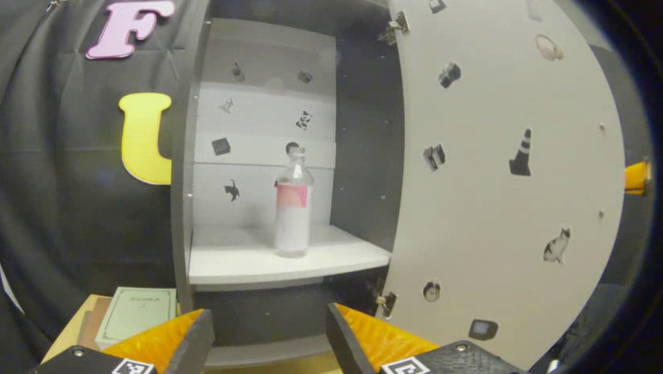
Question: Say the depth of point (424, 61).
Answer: 38 cm

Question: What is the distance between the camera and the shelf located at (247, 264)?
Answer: 38 cm

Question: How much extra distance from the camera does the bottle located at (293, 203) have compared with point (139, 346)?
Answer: 35 cm

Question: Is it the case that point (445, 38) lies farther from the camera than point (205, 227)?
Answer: No

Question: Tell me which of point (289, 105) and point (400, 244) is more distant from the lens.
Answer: Point (289, 105)

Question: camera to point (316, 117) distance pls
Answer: 68 cm

